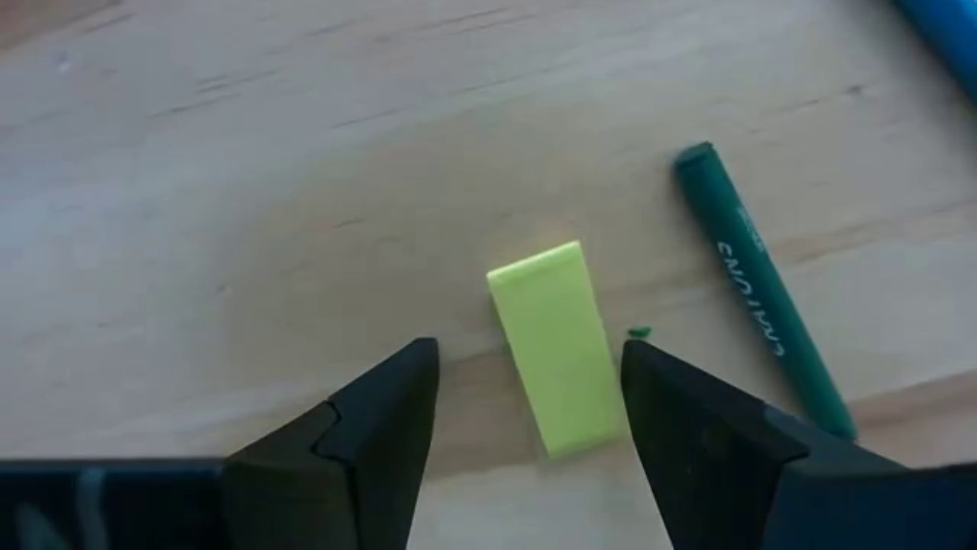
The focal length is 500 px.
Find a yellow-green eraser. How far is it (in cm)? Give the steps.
Pixel: (561, 350)
Endpoints: (517, 366), (605, 336)
Size in pixels = √((605 - 517)² + (366 - 336)²) = 93 px
Actual size ≈ 1.9 cm
Depth = focal length × actual size / size in pixels = 500 × 1.9 / 93 = 10.2 cm
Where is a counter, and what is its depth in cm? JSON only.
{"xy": [231, 184], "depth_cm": 9.1}
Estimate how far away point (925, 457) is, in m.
0.116
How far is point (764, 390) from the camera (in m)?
0.109
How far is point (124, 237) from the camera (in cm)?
9.3
